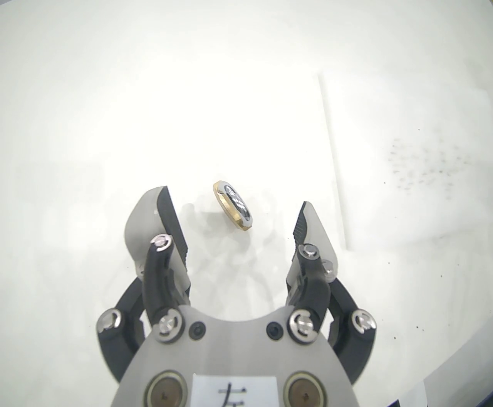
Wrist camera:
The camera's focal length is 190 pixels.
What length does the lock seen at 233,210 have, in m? 0.045 m.
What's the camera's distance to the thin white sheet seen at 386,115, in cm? Roughly 20.4 cm.
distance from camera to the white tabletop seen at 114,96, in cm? The white tabletop seen at 114,96 sits about 16.9 cm away.
